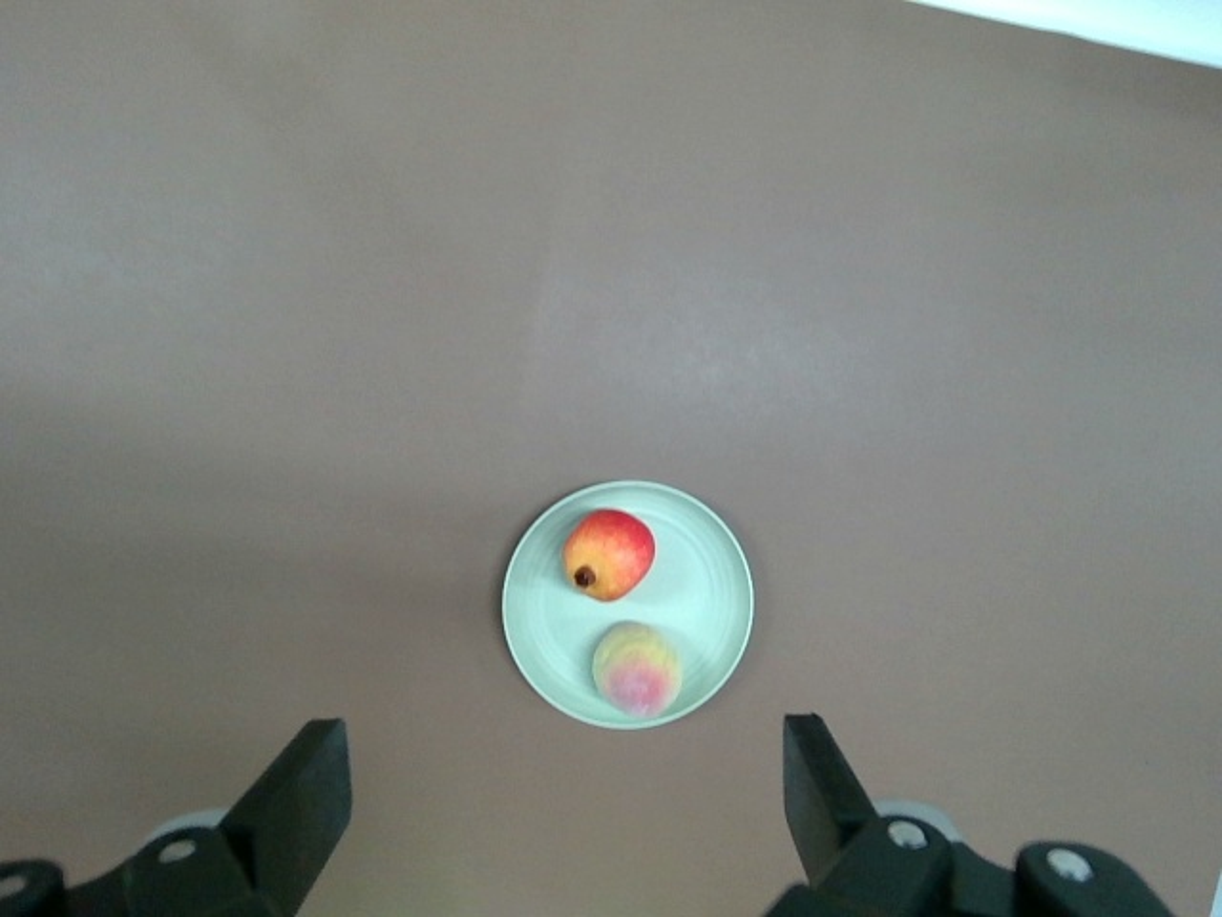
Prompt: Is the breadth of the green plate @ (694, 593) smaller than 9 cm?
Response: No

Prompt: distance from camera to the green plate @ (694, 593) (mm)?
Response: 683

